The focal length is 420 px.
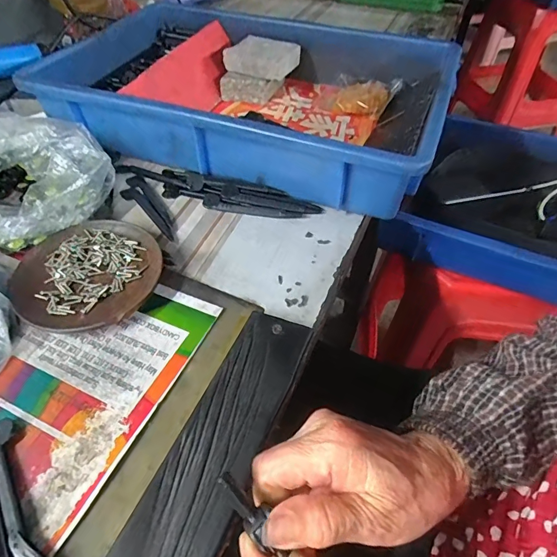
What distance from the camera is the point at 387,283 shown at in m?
0.893

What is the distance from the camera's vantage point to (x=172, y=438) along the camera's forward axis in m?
0.261

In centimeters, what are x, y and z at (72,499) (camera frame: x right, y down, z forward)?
(-11.8, 12.6, 23.8)

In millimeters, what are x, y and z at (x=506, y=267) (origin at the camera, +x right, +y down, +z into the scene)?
(268, -12, 489)

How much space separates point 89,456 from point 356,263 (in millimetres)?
685

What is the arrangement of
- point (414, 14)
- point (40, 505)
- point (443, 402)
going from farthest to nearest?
point (414, 14) → point (443, 402) → point (40, 505)

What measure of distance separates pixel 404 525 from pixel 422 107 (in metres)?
0.423

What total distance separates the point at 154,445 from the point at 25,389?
10.4cm

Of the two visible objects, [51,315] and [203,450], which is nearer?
[203,450]

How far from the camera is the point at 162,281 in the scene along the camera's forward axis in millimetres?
349

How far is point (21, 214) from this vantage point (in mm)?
350

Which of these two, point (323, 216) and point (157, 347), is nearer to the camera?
point (157, 347)

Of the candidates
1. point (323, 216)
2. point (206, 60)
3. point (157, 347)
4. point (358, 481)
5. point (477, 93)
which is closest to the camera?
point (358, 481)

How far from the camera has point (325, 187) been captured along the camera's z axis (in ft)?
1.304

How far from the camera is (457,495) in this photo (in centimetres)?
22.3

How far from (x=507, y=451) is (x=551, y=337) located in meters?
0.117

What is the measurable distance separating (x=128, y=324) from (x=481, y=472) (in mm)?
255

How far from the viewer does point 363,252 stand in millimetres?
845

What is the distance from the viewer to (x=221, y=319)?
32.4cm

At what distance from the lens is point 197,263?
0.370 metres

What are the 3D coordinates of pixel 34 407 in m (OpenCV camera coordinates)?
(-0.162, 0.085, 0.276)

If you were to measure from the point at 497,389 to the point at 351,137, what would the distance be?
0.350 meters

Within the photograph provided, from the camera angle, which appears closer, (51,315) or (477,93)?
(51,315)
